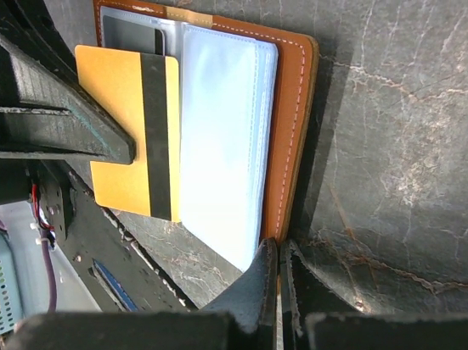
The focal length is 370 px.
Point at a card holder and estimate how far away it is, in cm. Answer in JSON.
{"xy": [227, 59], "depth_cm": 13.8}
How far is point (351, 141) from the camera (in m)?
0.122
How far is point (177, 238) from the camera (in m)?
0.221
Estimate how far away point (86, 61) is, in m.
0.175
